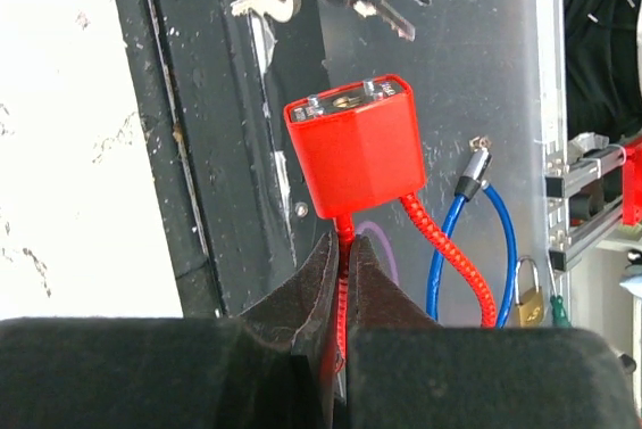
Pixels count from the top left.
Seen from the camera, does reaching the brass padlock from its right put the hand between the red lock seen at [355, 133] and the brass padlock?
no
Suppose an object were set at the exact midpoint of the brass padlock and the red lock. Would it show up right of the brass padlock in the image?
no
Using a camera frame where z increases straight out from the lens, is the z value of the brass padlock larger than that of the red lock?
yes
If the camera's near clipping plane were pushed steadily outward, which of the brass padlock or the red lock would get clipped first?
the red lock
